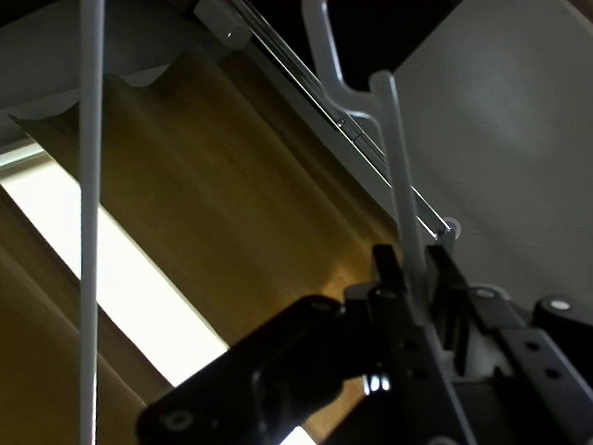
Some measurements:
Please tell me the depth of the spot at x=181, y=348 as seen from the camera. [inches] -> 47.5
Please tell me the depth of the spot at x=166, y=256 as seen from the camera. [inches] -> 51.5
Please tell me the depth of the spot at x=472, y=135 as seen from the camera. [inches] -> 89.3
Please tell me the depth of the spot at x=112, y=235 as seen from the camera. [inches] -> 51.2
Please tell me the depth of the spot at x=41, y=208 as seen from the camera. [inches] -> 49.6
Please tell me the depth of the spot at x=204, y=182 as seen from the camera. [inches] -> 57.2
